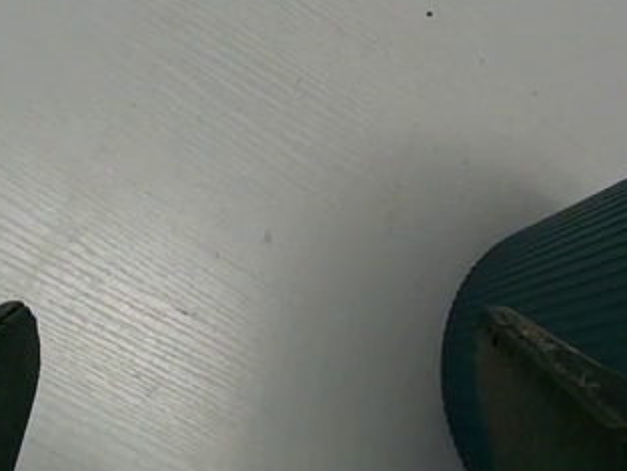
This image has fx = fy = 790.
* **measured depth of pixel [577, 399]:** 10 cm
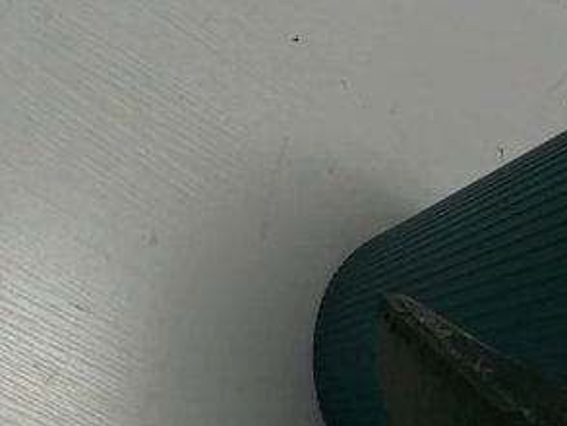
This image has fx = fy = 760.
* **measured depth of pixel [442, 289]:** 32 cm
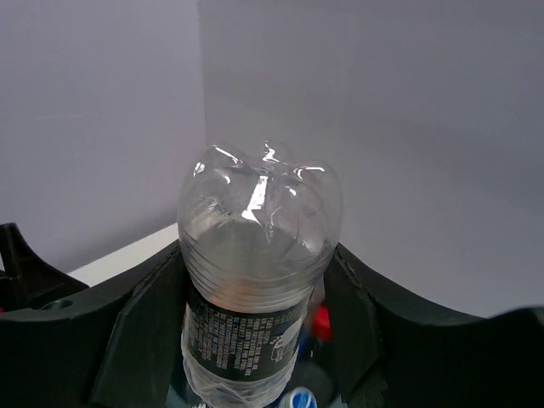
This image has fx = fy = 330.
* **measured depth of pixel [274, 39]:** 62 cm
